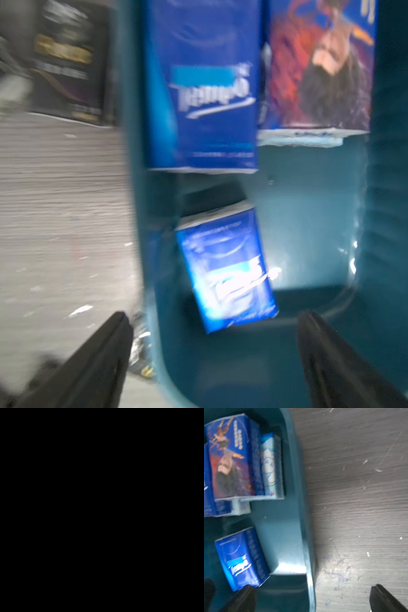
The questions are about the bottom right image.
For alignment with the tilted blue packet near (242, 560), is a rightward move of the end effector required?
no
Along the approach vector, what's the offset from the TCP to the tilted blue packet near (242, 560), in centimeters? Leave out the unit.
7.7
